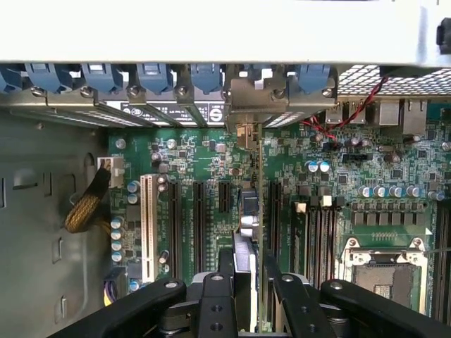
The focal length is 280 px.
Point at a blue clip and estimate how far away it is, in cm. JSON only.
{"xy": [103, 77], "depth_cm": 10.5}
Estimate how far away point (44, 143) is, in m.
0.158
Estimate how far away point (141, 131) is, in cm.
22.7
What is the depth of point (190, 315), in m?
0.096
